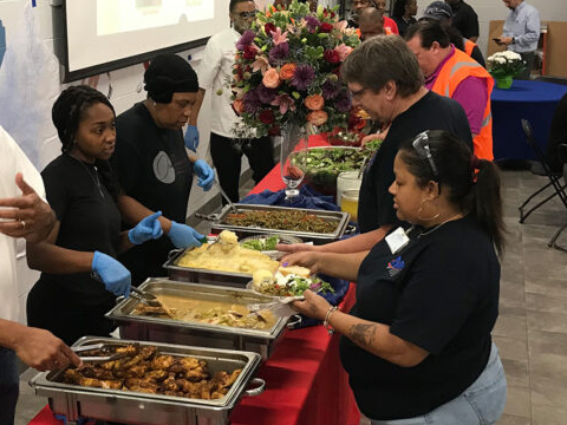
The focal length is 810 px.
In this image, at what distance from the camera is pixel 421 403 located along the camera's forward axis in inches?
80.3

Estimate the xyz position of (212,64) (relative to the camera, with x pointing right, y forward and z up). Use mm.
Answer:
(-462, 5175, 954)

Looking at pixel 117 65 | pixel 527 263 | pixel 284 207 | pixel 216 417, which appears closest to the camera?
pixel 216 417

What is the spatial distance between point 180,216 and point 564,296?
300 cm

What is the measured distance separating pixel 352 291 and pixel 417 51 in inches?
59.4

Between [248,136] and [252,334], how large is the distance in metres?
2.14

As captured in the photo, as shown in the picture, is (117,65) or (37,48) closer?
(37,48)

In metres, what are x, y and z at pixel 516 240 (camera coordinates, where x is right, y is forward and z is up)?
(1.73, 6.14, -0.21)

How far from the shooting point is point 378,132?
4.66 metres

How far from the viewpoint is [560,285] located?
533 cm

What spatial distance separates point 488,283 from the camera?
1934 millimetres

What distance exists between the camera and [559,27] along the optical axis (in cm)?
1032

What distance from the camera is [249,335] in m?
2.11

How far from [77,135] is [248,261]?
0.69 metres

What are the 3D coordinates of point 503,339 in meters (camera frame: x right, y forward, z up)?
(1.19, 4.49, -0.69)

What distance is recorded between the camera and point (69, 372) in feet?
6.09

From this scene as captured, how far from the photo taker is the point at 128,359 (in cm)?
197

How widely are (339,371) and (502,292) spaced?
261 centimetres

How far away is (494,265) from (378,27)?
464 centimetres

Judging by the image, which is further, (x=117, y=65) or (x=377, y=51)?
(x=117, y=65)

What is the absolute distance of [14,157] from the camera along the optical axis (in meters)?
2.04

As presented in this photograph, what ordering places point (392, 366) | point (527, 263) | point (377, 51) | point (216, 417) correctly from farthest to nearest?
point (527, 263)
point (377, 51)
point (392, 366)
point (216, 417)

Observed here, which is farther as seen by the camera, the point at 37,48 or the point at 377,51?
the point at 37,48
